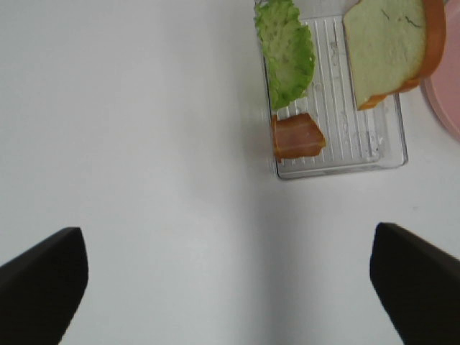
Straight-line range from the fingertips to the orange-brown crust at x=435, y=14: 26.0 cm.
